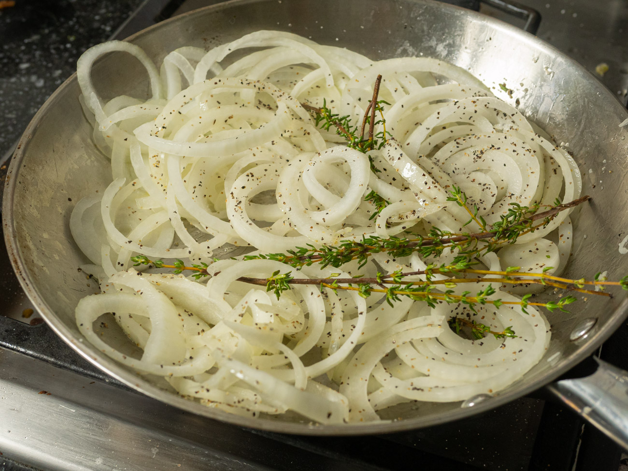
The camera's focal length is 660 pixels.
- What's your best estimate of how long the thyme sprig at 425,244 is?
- About 150 mm
